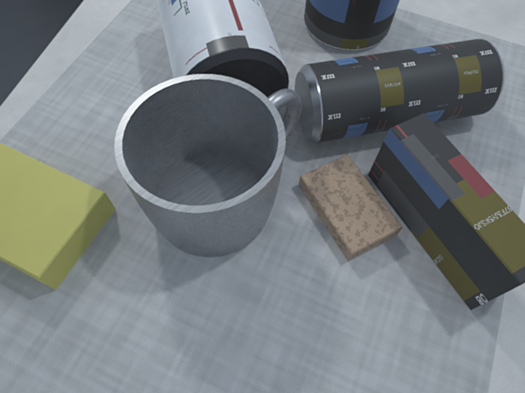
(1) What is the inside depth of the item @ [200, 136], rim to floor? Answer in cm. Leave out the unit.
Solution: 6.6
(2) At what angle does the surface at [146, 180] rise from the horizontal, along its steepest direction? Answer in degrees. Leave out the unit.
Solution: 85
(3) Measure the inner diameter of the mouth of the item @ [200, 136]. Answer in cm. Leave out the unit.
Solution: 7.9
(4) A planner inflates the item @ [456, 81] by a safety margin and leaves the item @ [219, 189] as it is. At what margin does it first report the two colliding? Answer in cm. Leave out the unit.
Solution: 0.7
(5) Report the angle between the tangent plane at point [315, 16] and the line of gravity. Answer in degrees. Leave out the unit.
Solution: 0
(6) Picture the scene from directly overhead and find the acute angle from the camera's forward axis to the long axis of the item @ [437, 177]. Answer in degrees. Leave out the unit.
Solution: 31
